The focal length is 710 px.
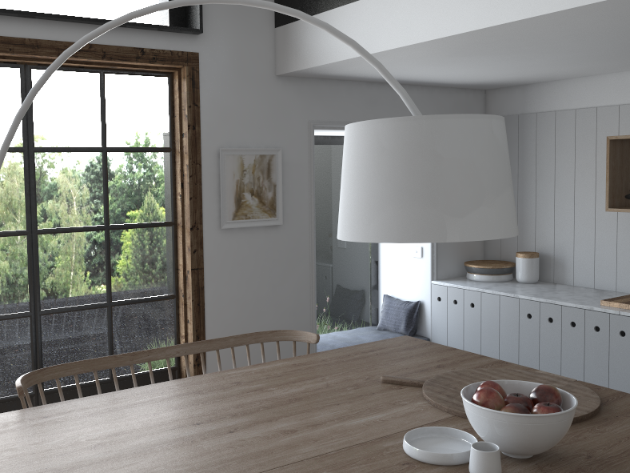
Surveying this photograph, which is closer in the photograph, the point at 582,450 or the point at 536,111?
the point at 582,450

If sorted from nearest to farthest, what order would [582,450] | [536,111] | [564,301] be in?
[582,450] < [564,301] < [536,111]

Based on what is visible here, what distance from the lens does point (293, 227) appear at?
4454 millimetres

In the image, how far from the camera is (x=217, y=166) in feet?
13.5

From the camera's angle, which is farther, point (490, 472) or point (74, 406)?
point (74, 406)

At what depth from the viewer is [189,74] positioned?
13.0ft

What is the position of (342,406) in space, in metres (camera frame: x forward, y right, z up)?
(2.47, 0.10, -0.59)

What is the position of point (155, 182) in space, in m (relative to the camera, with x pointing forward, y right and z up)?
(4.03, -0.92, 0.31)

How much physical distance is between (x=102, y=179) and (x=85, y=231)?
0.30 m

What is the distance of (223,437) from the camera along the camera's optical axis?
2.18m

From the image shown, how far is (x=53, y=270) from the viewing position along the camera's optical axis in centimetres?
372

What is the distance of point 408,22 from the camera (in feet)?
11.0

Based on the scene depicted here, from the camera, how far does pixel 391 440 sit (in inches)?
85.1

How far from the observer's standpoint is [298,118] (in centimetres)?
442

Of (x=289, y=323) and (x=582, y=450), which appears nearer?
(x=582, y=450)

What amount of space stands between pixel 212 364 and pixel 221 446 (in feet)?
6.88

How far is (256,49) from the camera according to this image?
13.8 ft

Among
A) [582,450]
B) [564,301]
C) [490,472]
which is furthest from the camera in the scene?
[564,301]

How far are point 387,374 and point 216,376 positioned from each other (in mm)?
683

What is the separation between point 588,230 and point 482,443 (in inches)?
127

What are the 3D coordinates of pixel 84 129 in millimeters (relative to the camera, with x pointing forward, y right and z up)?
(3765, -1257, 583)

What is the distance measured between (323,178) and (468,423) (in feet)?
10.5

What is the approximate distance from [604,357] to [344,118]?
6.95 feet
